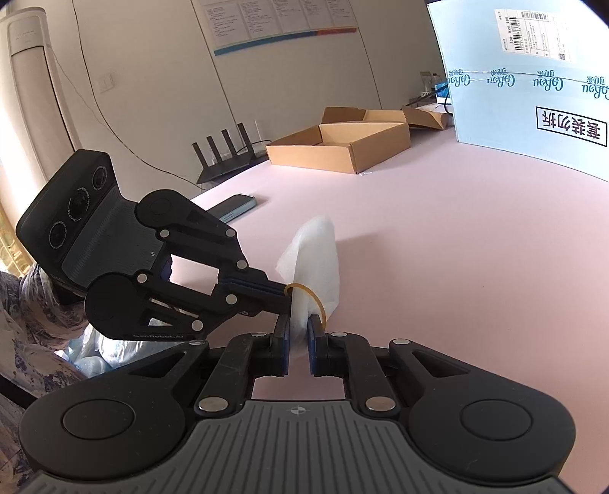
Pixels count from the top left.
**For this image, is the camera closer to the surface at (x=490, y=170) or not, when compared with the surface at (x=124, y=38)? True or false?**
True

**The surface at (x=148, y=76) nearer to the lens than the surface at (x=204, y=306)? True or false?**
False

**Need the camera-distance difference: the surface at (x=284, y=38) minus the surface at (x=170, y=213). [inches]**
49.2

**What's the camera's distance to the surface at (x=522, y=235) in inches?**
7.9

